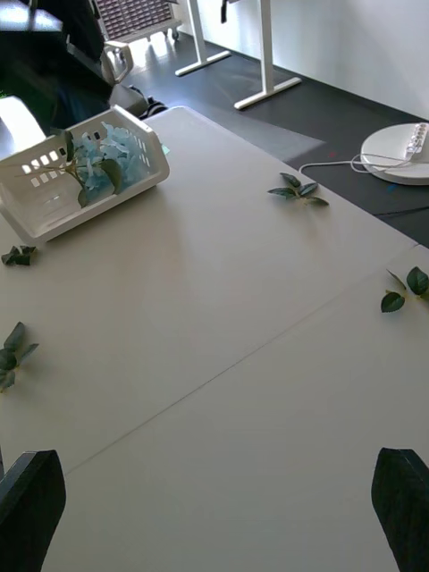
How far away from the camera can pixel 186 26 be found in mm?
4123

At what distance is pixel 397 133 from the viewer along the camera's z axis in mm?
2029

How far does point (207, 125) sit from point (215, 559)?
1.004 meters

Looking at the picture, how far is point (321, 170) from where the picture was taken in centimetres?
205.8

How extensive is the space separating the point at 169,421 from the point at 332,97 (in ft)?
9.156

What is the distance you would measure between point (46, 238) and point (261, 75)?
3035 mm

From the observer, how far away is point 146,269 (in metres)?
0.683

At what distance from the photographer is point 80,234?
2.597 ft

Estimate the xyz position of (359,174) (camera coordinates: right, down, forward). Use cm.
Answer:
(84.0, -63.2, 196.0)

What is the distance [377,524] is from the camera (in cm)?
37.0

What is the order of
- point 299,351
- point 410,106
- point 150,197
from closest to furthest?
point 299,351 → point 150,197 → point 410,106

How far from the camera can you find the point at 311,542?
0.370 metres

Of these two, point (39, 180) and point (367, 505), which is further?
point (39, 180)

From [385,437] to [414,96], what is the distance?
7.891ft

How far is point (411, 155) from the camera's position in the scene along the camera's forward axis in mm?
1836

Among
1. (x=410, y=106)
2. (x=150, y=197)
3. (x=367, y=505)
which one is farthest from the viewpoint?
(x=410, y=106)

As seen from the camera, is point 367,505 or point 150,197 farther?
point 150,197

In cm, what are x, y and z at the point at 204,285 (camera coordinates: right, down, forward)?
(-1.0, -0.3, 62.9)

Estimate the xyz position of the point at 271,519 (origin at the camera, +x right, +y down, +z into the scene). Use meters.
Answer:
(0.069, 0.261, 0.390)

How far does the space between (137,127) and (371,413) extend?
75.8 cm

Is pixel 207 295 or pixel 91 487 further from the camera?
pixel 207 295

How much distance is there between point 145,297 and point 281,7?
301.2 centimetres

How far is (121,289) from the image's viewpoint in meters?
0.661
